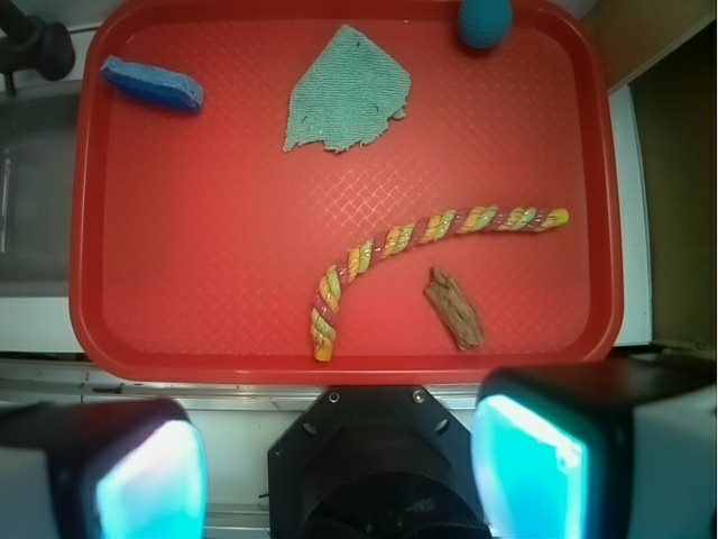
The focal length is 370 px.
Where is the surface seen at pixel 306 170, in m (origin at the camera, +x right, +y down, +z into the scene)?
(-0.026, -0.080, 0.283)

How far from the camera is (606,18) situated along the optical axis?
26.2 cm

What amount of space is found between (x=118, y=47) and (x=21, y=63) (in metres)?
0.08

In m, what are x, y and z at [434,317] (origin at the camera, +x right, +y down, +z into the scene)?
(0.070, 0.031, 0.276)

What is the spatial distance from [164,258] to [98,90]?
0.15 metres

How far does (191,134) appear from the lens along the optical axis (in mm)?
285

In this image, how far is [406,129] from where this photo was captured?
283 millimetres

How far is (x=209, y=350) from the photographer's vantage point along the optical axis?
278 mm

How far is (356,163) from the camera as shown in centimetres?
28.2

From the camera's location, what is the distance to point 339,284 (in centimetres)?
26.4

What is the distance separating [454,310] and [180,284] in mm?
205

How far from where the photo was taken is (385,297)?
0.28m

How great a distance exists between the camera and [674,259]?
261 mm

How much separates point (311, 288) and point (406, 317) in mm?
74

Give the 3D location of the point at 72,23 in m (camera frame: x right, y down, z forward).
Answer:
(-0.237, -0.222, 0.293)

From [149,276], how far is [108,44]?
0.634ft

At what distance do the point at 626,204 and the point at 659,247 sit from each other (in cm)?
4.2

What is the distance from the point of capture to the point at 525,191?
0.916ft
